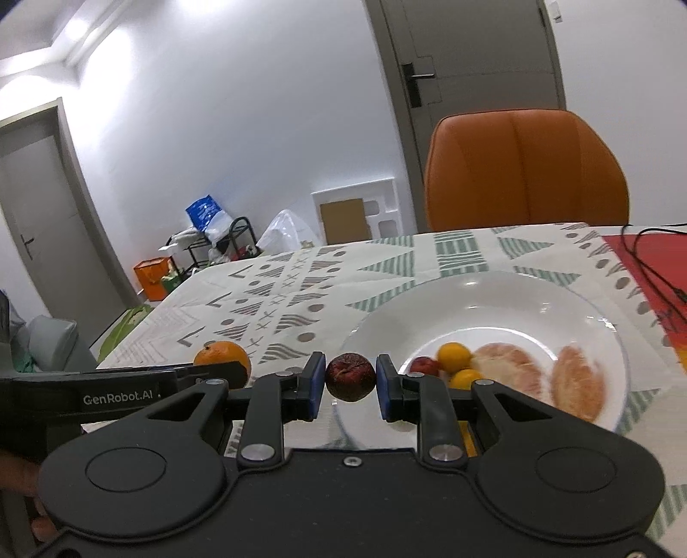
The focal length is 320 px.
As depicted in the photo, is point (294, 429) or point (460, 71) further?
point (460, 71)

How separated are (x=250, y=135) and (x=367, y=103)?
69.3cm

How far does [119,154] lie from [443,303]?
2.622m

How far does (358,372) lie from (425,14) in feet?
5.488

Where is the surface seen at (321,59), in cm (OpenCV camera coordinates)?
(-15.8, -113.5, 132.7)

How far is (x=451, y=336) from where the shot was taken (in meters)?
0.262

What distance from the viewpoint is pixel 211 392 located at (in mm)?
80

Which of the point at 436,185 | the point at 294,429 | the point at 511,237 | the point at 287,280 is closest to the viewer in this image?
the point at 294,429

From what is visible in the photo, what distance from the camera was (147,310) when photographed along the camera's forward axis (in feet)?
7.339

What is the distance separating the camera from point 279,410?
7.3 centimetres

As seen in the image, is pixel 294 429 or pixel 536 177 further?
pixel 536 177

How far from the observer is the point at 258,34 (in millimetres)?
1279

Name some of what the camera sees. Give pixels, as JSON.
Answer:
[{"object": "black cable", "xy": [635, 255]}]

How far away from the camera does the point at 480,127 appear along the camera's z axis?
0.585 meters

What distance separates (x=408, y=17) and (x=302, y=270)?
1.458 meters

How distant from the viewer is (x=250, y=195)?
1830 millimetres

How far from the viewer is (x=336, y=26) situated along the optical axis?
1212mm

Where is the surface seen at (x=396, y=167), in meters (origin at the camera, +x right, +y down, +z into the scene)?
(0.223, -0.599, 1.567)
